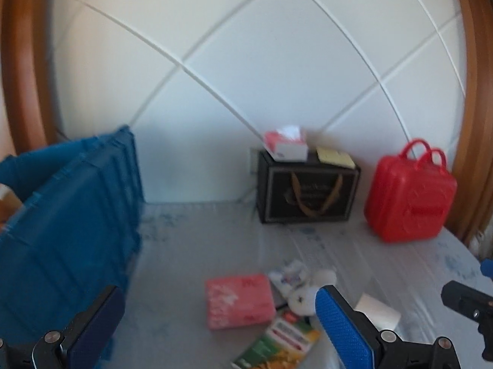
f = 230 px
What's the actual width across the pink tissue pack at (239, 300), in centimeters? 11.3 cm
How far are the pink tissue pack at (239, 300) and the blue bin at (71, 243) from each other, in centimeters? 27.9 cm
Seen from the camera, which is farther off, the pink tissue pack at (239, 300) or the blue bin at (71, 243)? The pink tissue pack
